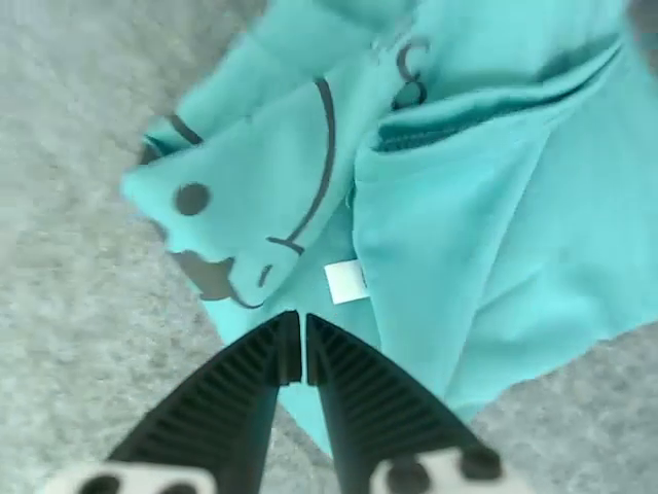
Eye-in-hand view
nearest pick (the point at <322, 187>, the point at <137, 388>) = point at <322, 187>
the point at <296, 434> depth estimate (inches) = 7
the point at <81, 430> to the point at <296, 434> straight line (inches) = 4
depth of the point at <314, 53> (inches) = 6
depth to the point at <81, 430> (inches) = 8
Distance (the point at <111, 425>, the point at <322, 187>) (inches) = 5
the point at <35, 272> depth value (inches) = 7
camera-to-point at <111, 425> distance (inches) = 8
